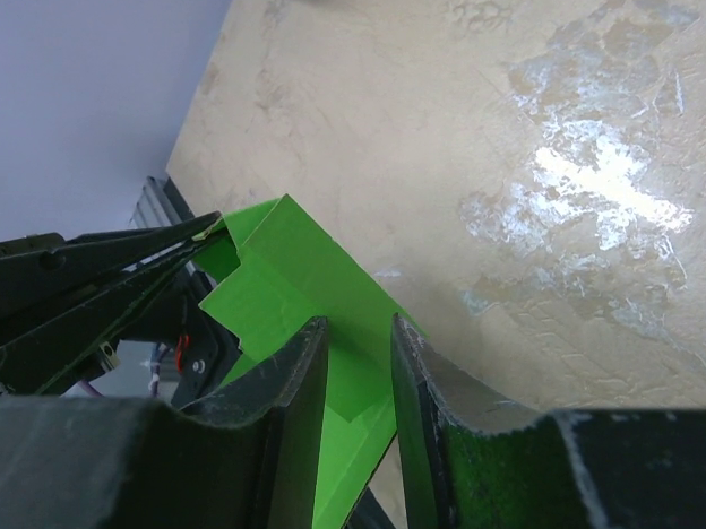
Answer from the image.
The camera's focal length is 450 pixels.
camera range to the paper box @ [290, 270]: 14.4cm
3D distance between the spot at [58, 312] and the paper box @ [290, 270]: 10.3cm
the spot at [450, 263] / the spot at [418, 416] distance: 20.5cm
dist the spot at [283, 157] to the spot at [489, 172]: 22.9cm
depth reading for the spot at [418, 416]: 7.5cm
